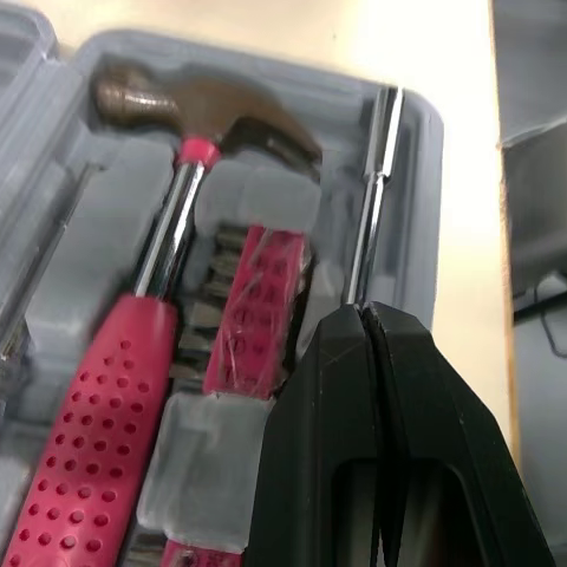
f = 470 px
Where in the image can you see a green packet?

Green packet not visible.

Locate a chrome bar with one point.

(373, 190)

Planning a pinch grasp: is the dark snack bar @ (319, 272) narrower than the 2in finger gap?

Not found.

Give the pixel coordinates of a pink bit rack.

(255, 307)

